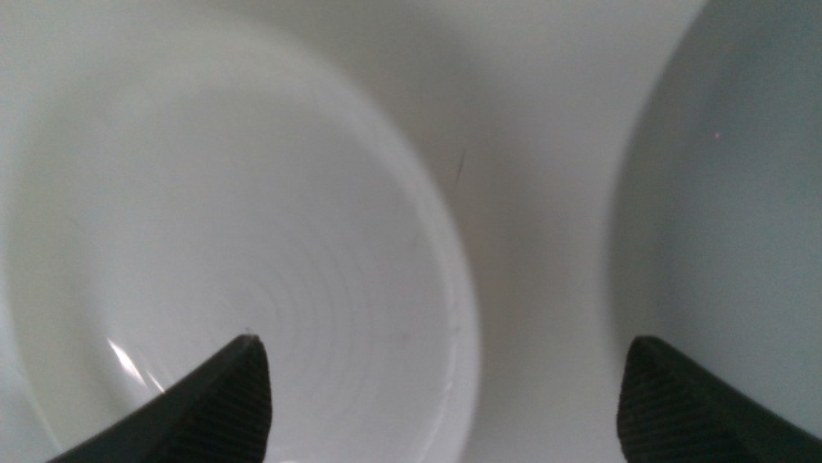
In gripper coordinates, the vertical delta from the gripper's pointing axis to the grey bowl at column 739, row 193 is one inch up.
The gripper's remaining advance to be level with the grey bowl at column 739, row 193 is two inches.
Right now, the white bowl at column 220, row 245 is four inches from the gripper tips.
